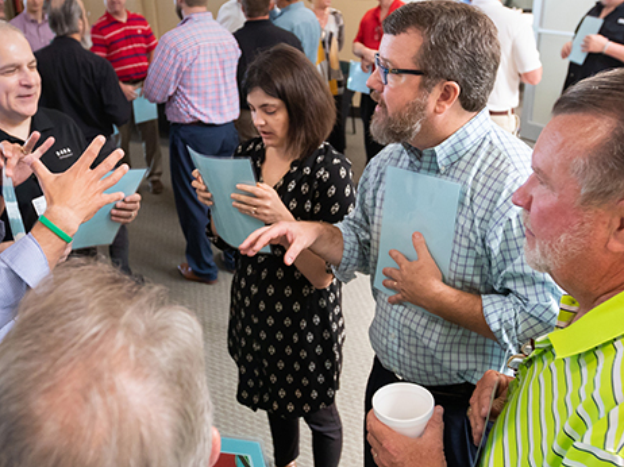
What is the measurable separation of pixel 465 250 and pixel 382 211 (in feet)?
0.74

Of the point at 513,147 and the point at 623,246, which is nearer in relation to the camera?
the point at 623,246

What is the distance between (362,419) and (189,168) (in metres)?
2.32

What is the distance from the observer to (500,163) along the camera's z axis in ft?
4.88

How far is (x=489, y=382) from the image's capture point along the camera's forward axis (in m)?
1.23

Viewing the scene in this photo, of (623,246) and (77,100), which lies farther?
(77,100)

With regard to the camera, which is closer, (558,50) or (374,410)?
(374,410)

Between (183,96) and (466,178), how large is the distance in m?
3.12

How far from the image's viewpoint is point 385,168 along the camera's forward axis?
1705mm

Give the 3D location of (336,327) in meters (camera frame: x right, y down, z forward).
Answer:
(0.08, 0.32, 2.05)

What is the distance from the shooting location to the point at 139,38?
5.32 metres

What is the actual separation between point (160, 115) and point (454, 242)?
674cm

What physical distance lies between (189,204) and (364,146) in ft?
10.2

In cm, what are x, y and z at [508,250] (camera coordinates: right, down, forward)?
(43, 4, 144)

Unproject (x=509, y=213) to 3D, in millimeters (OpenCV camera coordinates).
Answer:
(431, -38, 1431)

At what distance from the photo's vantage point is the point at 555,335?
100cm

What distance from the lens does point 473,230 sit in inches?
58.4

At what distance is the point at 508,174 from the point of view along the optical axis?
1463 millimetres

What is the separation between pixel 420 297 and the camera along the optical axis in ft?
4.80

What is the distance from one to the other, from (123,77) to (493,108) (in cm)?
306

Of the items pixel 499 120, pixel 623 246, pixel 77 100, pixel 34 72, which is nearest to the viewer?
pixel 623 246

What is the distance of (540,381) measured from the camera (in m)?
1.02

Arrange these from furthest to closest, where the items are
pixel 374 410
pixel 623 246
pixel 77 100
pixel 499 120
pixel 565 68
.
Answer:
pixel 565 68 → pixel 499 120 → pixel 77 100 → pixel 374 410 → pixel 623 246
